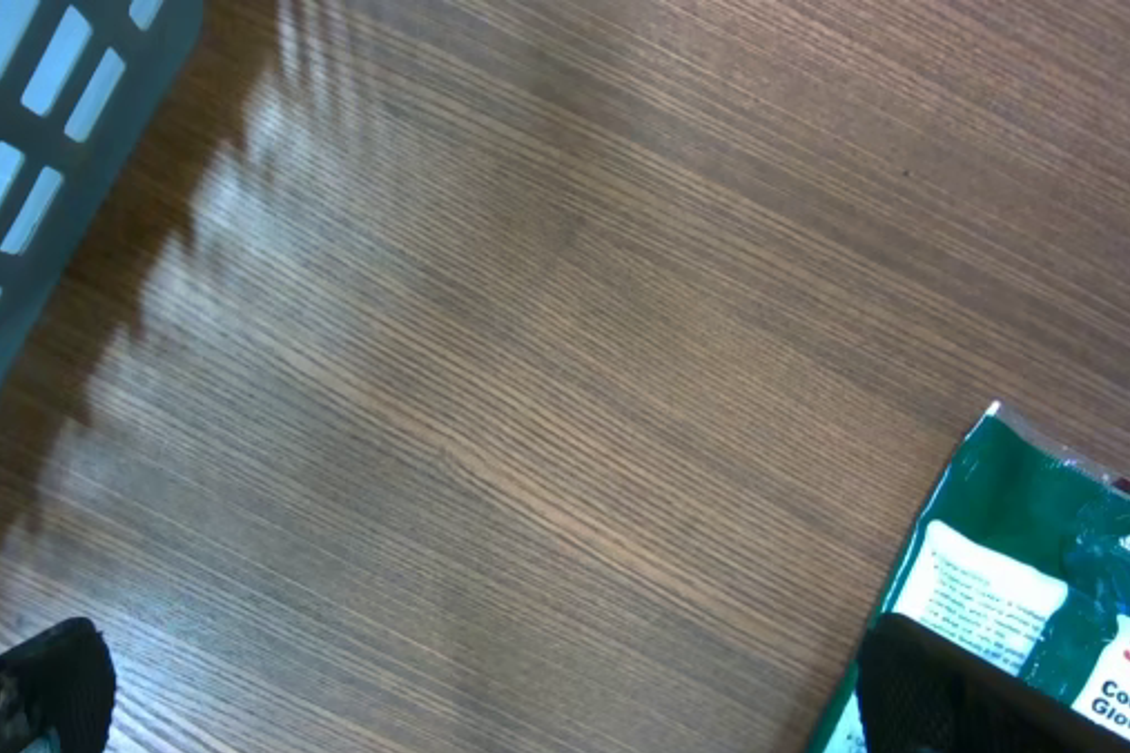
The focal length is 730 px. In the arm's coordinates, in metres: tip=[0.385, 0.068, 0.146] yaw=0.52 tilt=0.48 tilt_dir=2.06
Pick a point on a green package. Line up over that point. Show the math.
Green package: pixel (1046, 575)
Where the gripper would land: (479, 508)
Error right in the image ≈ 0.200 m
Error up in the image ≈ -0.021 m
Image right, in the arm's axes = (cos(yaw), sin(yaw)) = (cos(0.52), sin(0.52)) = (0.868, 0.497)
Image up, in the arm's axes = (-sin(yaw), cos(yaw)) = (-0.497, 0.868)
Move = error right × image right + error up × image up = 0.200 × (0.868, 0.497) + (-0.021) × (-0.497, 0.868) = (0.184, 0.081) m
New position = tip + move = (0.385, 0.068) + (0.184, 0.081) = (0.569, 0.149) m
Distance to move = √(0.184² + 0.081²) = 0.201 m
Lined up before moving (within 0.02 m)? 0.201 ≥ 0.02, so no
